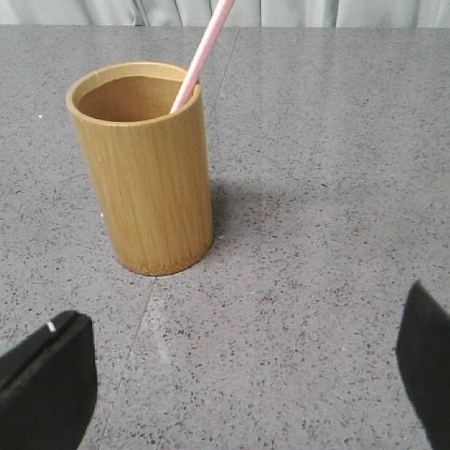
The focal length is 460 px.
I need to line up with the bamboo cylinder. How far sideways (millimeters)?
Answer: 57 mm to the left
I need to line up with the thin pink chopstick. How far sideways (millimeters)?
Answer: 32 mm to the left
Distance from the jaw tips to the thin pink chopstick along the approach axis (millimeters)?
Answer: 202 mm
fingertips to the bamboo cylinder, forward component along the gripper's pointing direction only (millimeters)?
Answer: 167 mm
